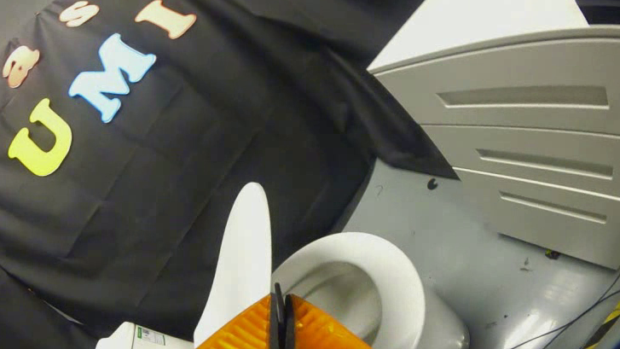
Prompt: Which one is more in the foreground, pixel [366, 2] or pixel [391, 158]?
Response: pixel [366, 2]

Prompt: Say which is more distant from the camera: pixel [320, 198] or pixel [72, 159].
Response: pixel [320, 198]

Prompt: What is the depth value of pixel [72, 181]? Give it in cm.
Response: 79.7 centimetres

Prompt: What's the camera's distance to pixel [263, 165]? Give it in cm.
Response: 111.3 centimetres

